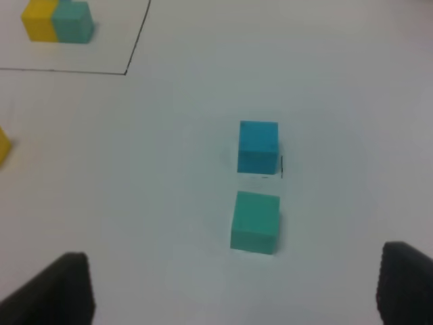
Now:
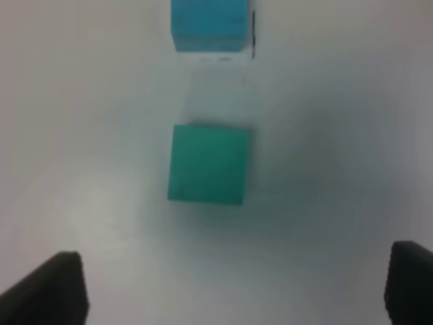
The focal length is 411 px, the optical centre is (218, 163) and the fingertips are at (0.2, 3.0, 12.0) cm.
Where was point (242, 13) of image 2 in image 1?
[276, 145]
